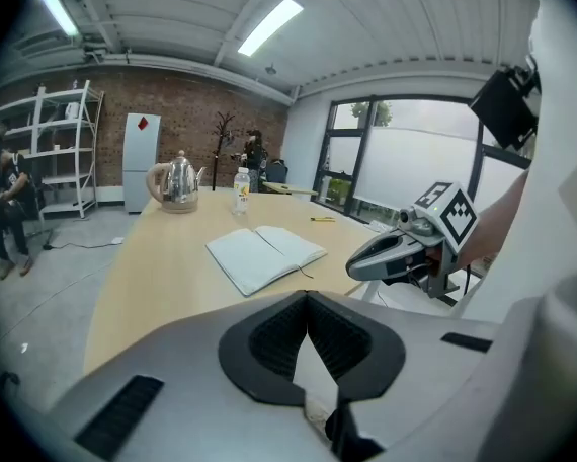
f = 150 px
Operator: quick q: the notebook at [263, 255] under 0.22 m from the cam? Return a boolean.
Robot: False
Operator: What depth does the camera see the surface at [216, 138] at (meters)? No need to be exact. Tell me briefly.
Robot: 2.6 m.
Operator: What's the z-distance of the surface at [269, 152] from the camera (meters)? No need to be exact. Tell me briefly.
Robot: The depth is 3.4 m.
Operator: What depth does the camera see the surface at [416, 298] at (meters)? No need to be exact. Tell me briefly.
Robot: Approximately 1.4 m.
